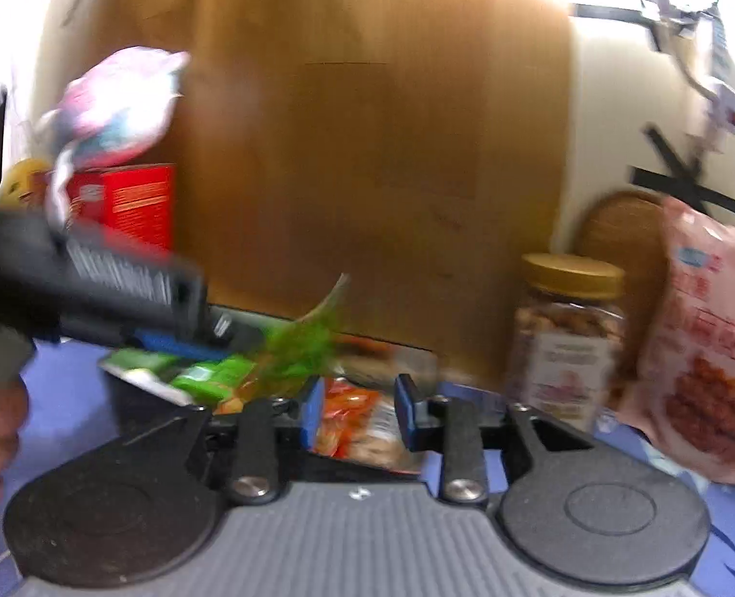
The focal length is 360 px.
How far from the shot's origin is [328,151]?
0.964 feet

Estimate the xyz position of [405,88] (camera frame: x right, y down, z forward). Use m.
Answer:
(0.032, -0.173, 0.258)

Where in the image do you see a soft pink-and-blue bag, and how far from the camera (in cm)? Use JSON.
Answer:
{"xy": [121, 107], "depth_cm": 23.2}

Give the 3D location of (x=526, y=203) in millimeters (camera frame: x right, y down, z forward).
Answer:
(131, -78, 269)

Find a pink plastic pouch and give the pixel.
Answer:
(705, 346)

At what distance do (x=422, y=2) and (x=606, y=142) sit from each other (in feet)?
0.628

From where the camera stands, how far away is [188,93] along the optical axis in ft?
0.975

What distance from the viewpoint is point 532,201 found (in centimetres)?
26.6

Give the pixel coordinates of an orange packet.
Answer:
[350, 423]

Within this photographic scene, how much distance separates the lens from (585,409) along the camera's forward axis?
0.729ft

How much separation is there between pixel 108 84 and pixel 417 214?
0.307 metres

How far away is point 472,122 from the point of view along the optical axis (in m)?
0.256

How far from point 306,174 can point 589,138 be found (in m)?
0.248

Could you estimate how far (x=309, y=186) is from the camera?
0.308 m

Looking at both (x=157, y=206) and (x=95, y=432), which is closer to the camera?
(x=95, y=432)

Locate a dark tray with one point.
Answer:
(140, 397)

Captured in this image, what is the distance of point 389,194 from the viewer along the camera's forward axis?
295mm

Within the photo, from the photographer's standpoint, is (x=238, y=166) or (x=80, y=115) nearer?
(x=80, y=115)

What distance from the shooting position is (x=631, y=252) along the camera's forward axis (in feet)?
0.796

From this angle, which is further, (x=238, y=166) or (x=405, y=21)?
(x=238, y=166)

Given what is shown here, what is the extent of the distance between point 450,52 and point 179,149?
285 mm
